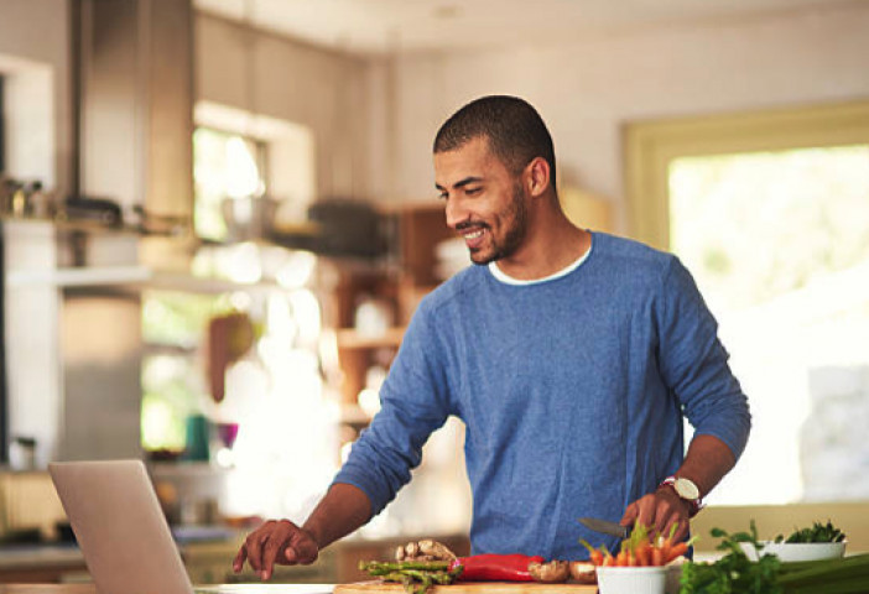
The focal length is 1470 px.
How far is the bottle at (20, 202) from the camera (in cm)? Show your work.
Opposite edges: (21, 182), (18, 217)
Physical size ~ 11.8 cm
Size in the image = sqrt((21 - 18)**2 + (217 - 182)**2) = 35 px
Depth = focal length * physical size / size in the image = 1470 * 11.8 / 35 = 495.6 cm
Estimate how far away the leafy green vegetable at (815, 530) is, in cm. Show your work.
Opposite edges: (775, 538), (846, 536)
Physical size ~ 8.9 cm
Size in the image = sqrt((846 - 775)**2 + (538 - 536)**2) = 71 px
Depth = focal length * physical size / size in the image = 1470 * 8.9 / 71 = 184.3 cm
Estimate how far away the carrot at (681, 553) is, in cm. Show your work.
Opposite edges: (666, 564), (697, 537)
Physical size ~ 4.9 cm
Size in the image = sqrt((697 - 666)**2 + (564 - 537)**2) = 41 px
Depth = focal length * physical size / size in the image = 1470 * 4.9 / 41 = 175.7 cm
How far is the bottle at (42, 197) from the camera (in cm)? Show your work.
Opposite edges: (41, 181), (41, 218)
Physical size ~ 12.4 cm
Size in the image = 218 - 181 = 37 px
Depth = focal length * physical size / size in the image = 1470 * 12.4 / 37 = 492.6 cm
